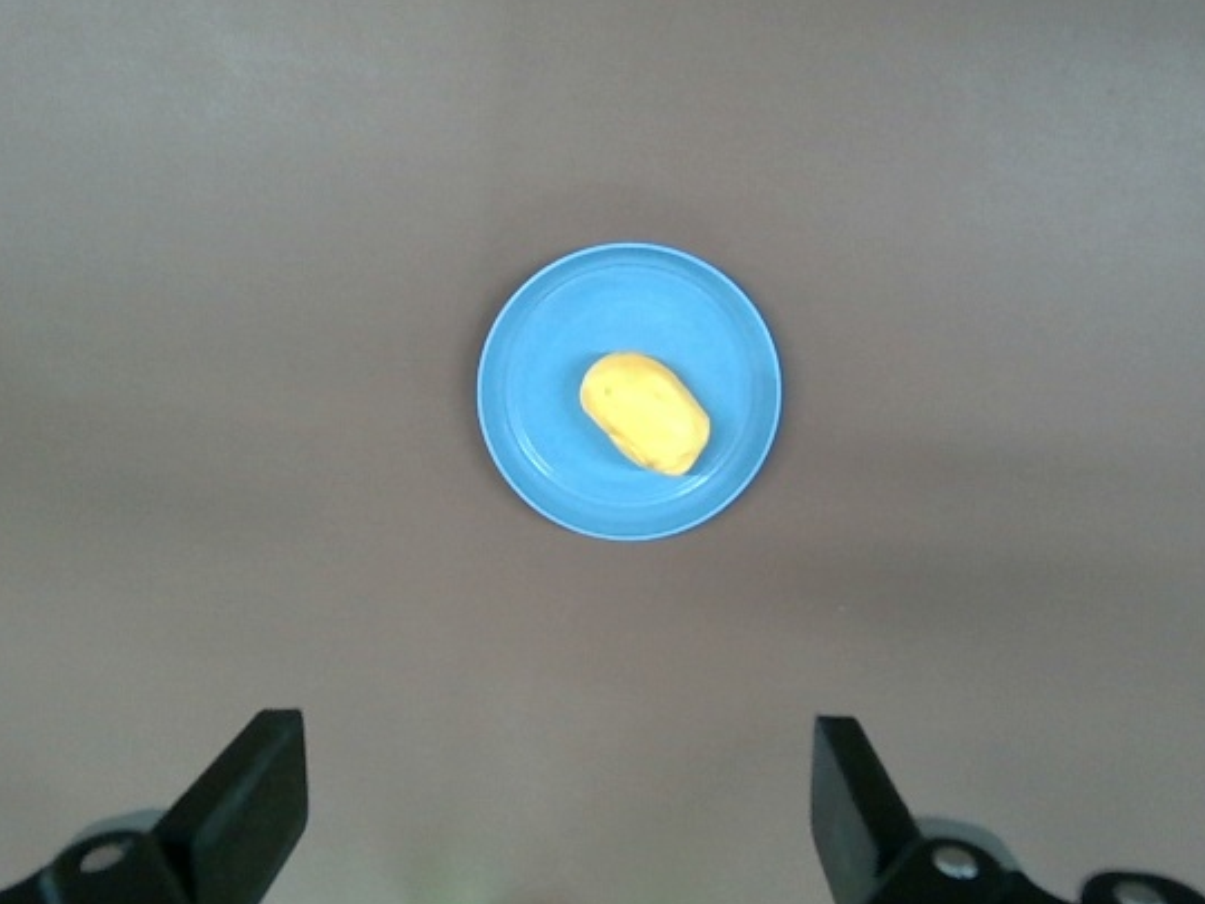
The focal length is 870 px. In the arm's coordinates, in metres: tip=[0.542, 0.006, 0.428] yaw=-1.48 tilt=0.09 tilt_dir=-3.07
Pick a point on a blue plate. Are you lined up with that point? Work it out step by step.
Blue plate: pixel (621, 295)
Where the gripper would land: (601, 388)
Offset right in the picture ≈ 0.013 m
Offset up in the picture ≈ 0.056 m
Picture right, in the arm's axes = (cos(yaw), sin(yaw)) = (cos(-1.48), sin(-1.48)) = (0.091, -0.996)
Picture up, in the arm's axes = (-sin(yaw), cos(yaw)) = (0.996, 0.091)
Move = offset right × picture right + offset up × picture up = 0.013 × (0.091, -0.996) + 0.056 × (0.996, 0.091) = (0.057, -0.008) m
Goal = tip + move = (0.542, 0.006) + (0.057, -0.008) = (0.599, -0.002) m
Distance to move = √(0.057² + (-0.008)²) = 0.058 m
Lined up (within 0.02 m)? 0.058 ≥ 0.02, so no
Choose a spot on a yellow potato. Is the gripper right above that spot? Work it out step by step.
Yellow potato: pixel (634, 396)
Where the gripper would land: (601, 388)
Offset right in the picture ≈ 0.021 m
Offset up in the picture ≈ -0.004 m
Picture right, in the arm's axes = (cos(yaw), sin(yaw)) = (cos(-1.48), sin(-1.48)) = (0.091, -0.996)
Picture up, in the arm's axes = (-sin(yaw), cos(yaw)) = (0.996, 0.091)
Move = offset right × picture right + offset up × picture up = 0.021 × (0.091, -0.996) + (-0.004) × (0.996, 0.091) = (-0.002, -0.021) m
Goal = tip + move = (0.542, 0.006) + (-0.002, -0.021) = (0.540, -0.015) m
Distance to move = √((-0.002)² + (-0.021)²) = 0.021 m
Lined up (within 0.02 m)? 0.021 ≥ 0.02, so no
